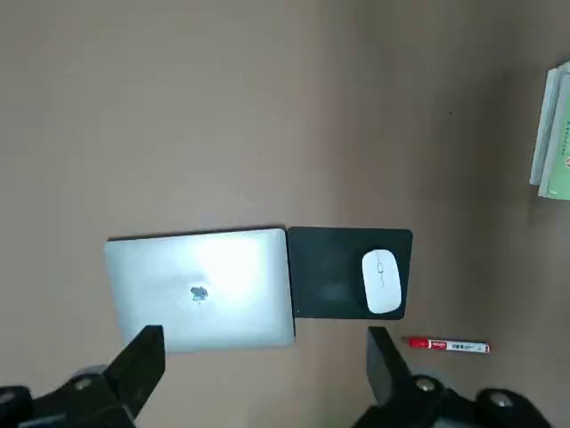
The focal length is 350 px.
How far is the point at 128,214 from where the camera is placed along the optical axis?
0.57 meters

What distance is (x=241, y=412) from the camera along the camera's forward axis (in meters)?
0.65

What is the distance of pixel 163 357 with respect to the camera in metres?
0.14

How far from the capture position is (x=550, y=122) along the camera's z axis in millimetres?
510

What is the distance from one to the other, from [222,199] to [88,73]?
0.28 m

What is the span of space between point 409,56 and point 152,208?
0.47 m

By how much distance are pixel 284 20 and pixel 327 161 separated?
218 mm

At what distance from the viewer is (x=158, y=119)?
0.54 meters

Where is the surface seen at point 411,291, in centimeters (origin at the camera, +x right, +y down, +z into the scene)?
(21.5, 12.4, 59.4)

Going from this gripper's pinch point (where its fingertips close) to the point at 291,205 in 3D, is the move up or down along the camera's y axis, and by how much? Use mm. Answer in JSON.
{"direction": "up", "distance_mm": 73}

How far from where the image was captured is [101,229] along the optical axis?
57.8 cm

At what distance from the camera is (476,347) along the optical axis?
1.975 ft

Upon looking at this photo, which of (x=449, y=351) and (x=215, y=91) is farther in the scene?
(x=449, y=351)

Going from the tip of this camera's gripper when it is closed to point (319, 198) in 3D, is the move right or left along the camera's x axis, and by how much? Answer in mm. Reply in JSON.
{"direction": "right", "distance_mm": 61}

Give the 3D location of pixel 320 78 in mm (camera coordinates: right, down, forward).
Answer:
(51, -214, 523)

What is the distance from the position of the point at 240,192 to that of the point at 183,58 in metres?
0.22

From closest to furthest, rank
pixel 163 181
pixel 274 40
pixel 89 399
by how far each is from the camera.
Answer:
pixel 89 399 → pixel 274 40 → pixel 163 181

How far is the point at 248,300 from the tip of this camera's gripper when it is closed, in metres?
0.45

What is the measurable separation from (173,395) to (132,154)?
1.464 ft

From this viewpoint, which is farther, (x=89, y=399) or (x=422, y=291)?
(x=422, y=291)

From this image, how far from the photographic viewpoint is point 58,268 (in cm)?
59.4

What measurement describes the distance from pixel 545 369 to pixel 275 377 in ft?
1.61

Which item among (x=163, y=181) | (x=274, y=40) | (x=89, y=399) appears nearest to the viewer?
(x=89, y=399)

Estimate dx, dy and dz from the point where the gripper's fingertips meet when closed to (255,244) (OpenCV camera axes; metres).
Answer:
(-0.043, -0.008, 0.415)

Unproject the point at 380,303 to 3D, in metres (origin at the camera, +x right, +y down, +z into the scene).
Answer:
(0.156, 0.141, 0.573)

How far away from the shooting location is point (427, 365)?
623mm

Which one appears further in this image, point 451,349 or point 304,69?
point 451,349
